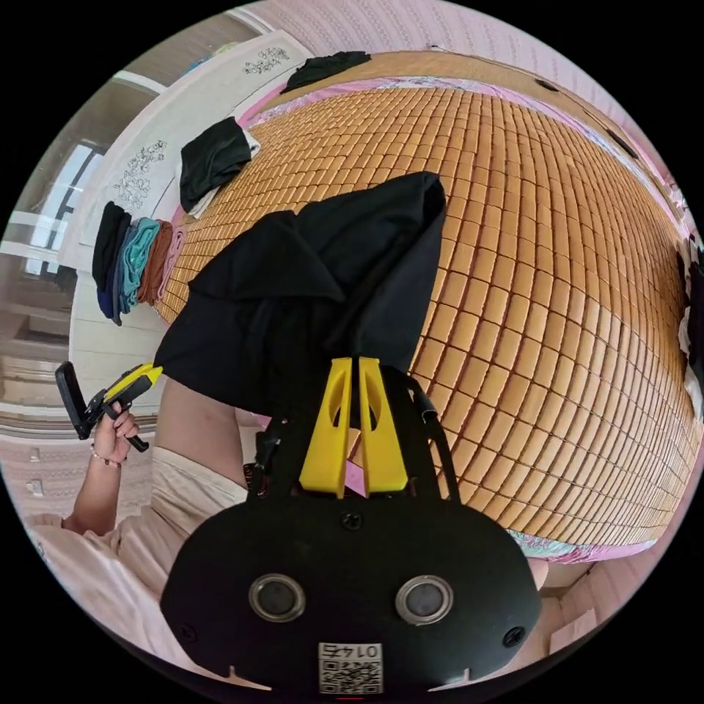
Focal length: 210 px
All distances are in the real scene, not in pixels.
Q: Please compute the straight-line distance between pixel (400, 184) and pixel (436, 278).
A: ~12.4cm
Q: Please compute the straight-line distance between pixel (210, 411) and pixel (468, 226).
A: ~48.9cm
Q: Please compute the straight-line distance between pixel (487, 484) and pixel (517, 244).
A: ~25.0cm
Q: In this picture, how far from the camera is pixel (504, 342)?
A: ~16.1cm
